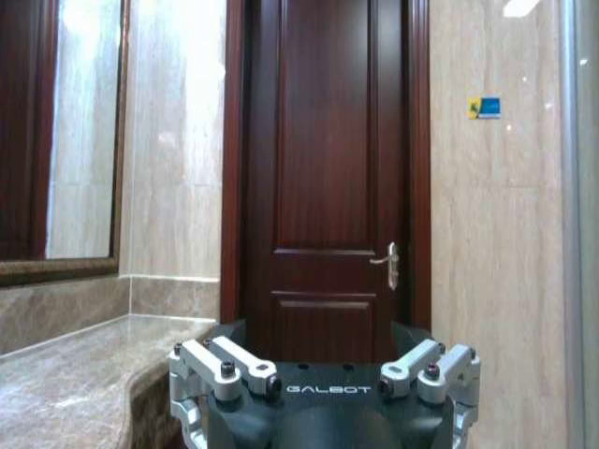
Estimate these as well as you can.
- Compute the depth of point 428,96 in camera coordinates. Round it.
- 1.2 m or so.
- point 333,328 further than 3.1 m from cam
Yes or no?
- no
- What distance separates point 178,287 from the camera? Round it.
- It's about 1.2 m away.
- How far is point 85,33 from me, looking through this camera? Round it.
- 1.1 m or so.
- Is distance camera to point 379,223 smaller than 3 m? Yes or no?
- yes
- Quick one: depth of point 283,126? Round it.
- Roughly 1.3 m from the viewpoint.
